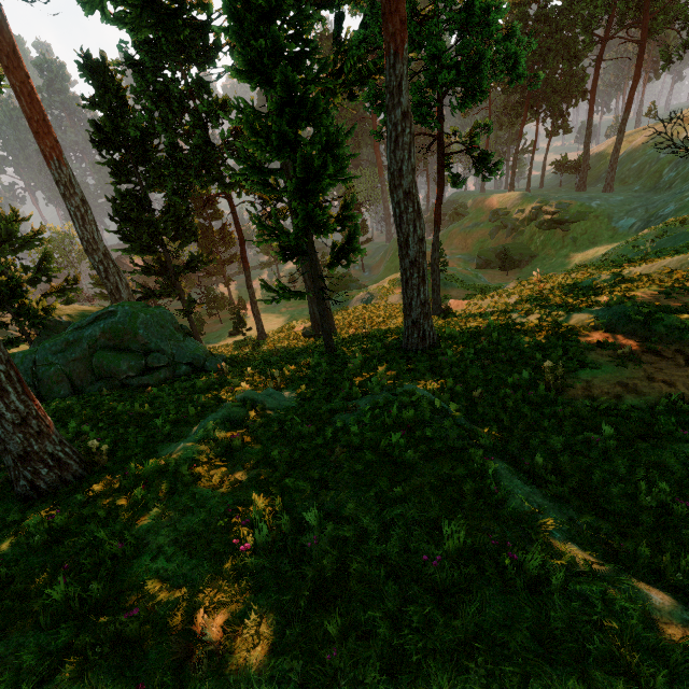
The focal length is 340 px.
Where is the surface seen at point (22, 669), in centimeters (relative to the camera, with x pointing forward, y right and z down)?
(321, -300, 302)

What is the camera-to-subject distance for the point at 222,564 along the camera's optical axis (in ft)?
13.3

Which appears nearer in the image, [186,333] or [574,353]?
[574,353]

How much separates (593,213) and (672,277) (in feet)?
113

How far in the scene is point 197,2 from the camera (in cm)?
2041

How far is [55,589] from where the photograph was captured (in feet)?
11.8

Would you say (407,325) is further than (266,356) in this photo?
No

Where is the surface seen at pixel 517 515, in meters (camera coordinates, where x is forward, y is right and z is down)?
(4.12, 2.07, 2.04)

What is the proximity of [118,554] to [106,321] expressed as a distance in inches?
558

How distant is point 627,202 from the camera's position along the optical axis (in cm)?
4003

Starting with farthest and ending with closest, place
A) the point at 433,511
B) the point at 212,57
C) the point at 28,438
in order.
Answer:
the point at 212,57 > the point at 28,438 > the point at 433,511

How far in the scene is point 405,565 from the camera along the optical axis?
3.46 meters

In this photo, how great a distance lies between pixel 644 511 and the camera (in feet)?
15.1

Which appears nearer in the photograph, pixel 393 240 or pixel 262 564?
pixel 262 564

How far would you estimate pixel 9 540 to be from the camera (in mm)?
5195

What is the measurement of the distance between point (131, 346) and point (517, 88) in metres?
68.5

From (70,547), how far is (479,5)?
22553 mm

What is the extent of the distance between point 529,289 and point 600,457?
1714 centimetres

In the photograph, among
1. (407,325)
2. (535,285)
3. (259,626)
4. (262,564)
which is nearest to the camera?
(259,626)

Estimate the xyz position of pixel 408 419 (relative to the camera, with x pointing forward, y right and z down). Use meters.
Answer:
(5.92, 1.10, 1.29)

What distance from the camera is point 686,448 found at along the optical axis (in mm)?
5660

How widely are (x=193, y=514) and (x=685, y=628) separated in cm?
548

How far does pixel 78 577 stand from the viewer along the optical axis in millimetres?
3916
